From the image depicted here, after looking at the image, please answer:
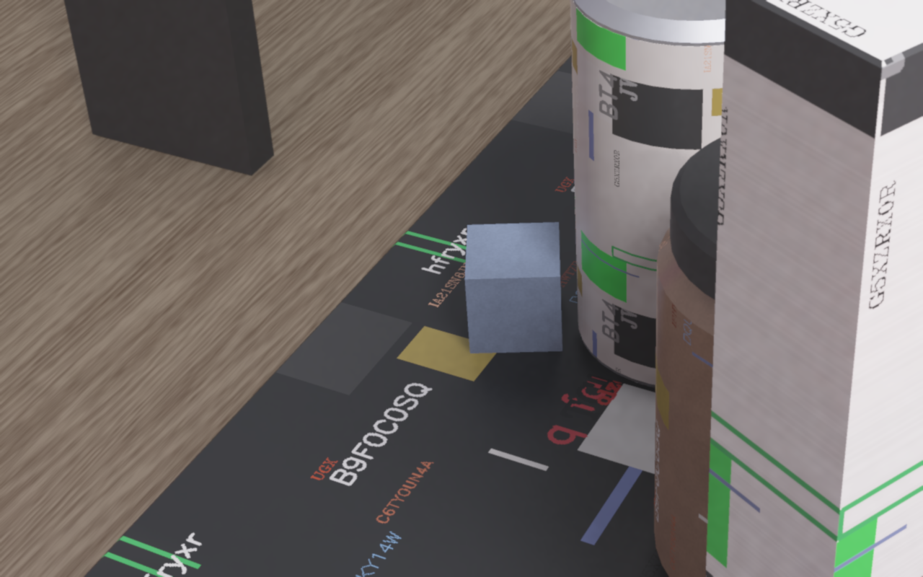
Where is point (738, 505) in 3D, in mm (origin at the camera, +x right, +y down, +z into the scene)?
(55, 43, 354)

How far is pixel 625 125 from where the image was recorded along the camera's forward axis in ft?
1.540

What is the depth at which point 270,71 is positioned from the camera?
2.394m

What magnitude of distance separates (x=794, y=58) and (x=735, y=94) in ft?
0.060

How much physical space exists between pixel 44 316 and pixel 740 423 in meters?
1.720

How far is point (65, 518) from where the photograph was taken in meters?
1.719

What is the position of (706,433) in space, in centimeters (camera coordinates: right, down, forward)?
(5.6, 3.3, 41.0)

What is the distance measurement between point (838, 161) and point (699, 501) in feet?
0.509

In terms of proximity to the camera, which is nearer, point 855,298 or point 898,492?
point 855,298

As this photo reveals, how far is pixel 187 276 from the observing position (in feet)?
6.651

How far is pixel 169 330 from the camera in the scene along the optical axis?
1.948 meters

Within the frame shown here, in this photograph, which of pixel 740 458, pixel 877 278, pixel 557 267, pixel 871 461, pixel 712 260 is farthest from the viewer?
pixel 557 267

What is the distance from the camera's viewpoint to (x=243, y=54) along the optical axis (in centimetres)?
209.9

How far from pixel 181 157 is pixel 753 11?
198.4 cm

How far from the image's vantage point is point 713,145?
1.368ft

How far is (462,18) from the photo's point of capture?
8.142 feet

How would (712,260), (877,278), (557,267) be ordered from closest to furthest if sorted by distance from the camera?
1. (877,278)
2. (712,260)
3. (557,267)

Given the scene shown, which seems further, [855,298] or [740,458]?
[740,458]

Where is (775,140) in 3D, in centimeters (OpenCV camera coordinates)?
(5.3, -2.5, 29.8)

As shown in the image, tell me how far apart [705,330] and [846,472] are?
0.260 ft

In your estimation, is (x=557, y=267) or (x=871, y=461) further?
(x=557, y=267)

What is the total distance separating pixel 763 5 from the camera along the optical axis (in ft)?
0.943

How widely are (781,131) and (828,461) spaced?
0.064 metres
